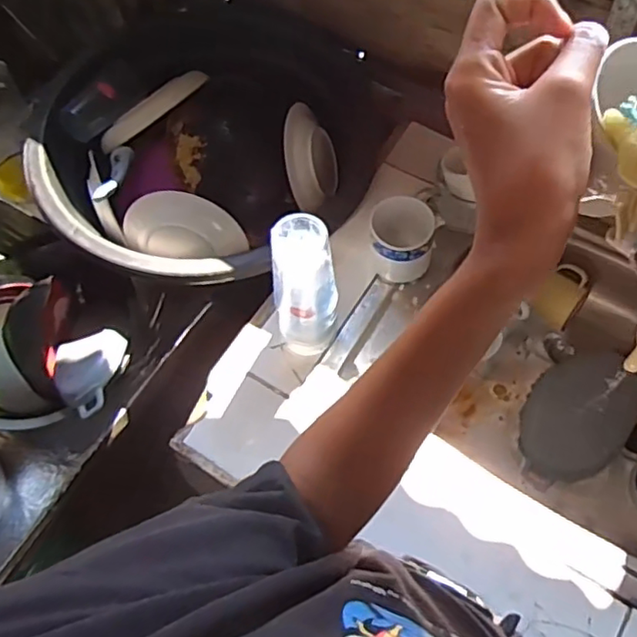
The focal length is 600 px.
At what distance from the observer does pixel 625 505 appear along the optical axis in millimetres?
799

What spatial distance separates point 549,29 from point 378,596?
29.8 centimetres

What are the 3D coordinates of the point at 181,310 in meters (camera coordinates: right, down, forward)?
(-0.232, -0.014, 1.021)

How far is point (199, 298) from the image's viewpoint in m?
1.028

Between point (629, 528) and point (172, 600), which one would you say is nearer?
point (172, 600)

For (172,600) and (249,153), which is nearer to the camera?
(172,600)

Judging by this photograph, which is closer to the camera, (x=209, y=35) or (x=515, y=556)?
(x=515, y=556)

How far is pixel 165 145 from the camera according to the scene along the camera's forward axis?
91.2 centimetres

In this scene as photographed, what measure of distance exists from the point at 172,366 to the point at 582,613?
685 millimetres

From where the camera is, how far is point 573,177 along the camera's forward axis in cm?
27.3

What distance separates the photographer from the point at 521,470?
819 mm

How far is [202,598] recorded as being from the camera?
0.779ft

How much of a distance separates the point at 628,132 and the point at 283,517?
0.250 m

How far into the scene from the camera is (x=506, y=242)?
0.289 meters

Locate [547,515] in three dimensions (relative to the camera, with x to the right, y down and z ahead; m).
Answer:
(0.269, 0.231, 0.716)

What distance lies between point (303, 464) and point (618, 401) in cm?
62.6

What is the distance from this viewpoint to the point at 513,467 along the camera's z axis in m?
0.824

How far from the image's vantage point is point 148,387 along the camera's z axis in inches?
39.20

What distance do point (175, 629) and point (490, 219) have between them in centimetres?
21.8

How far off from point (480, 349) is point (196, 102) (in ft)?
2.411

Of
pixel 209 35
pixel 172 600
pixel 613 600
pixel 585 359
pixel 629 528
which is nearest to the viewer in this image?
pixel 172 600

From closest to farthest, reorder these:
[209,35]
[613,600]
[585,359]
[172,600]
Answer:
[172,600] → [613,600] → [585,359] → [209,35]

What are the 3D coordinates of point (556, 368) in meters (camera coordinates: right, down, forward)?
(0.345, 0.072, 0.877)
